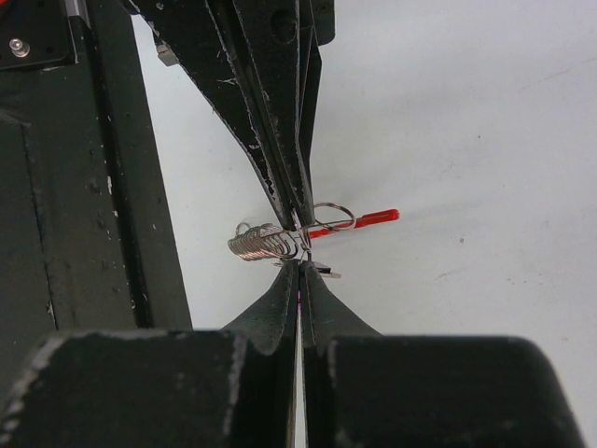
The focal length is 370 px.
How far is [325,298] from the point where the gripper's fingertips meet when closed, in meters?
0.05

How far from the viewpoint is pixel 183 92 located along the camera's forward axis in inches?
12.40

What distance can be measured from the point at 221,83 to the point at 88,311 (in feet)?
0.82

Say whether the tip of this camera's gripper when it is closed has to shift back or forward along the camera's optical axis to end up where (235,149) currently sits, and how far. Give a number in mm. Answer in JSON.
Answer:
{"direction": "forward", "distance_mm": 166}

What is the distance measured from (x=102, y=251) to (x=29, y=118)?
12.5 cm

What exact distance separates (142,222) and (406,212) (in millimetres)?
229

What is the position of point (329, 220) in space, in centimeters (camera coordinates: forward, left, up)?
(32.1, -2.4, 0.5)

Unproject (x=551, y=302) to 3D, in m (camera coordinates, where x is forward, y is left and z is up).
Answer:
(0.335, -0.231, -0.071)

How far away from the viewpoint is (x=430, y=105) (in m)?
0.34

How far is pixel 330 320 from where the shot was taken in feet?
0.28

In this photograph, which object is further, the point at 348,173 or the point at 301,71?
the point at 348,173

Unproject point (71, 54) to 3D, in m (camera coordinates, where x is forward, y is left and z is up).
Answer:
(0.301, 0.193, 0.144)

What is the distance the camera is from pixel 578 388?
1.085 feet

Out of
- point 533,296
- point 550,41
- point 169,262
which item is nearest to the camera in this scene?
point 169,262

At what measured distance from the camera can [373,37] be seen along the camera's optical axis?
13.29 inches

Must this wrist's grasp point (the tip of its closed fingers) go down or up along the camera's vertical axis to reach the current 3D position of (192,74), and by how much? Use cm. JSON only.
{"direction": "up", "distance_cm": 6.5}

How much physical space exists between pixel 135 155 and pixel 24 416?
0.31 metres

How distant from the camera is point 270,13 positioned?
0.346 ft

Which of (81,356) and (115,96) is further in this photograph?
(115,96)

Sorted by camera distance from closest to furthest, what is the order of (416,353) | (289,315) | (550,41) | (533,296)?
(416,353) → (289,315) → (533,296) → (550,41)

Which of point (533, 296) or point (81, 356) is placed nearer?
point (81, 356)

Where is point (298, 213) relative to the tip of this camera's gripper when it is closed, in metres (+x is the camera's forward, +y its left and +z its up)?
(0.004, 0.000, 0.022)

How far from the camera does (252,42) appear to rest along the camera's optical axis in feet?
0.36

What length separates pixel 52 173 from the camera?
29.4 cm

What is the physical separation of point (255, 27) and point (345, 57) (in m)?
0.25

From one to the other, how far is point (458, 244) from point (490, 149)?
0.10 m

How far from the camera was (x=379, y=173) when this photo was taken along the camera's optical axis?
328 mm
